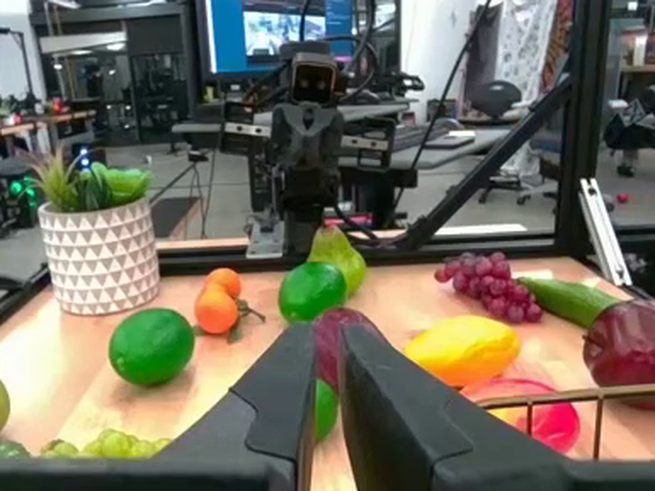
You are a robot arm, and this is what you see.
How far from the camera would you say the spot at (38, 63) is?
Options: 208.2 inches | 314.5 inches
208.2 inches
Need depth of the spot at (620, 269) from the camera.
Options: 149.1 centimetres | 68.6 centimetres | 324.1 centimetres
68.6 centimetres
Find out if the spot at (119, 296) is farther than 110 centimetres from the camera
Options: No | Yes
No
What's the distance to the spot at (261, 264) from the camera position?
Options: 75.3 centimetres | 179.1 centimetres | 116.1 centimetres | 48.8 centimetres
75.3 centimetres
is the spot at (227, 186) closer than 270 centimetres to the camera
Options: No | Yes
No
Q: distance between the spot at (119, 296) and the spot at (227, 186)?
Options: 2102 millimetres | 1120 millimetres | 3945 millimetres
3945 millimetres
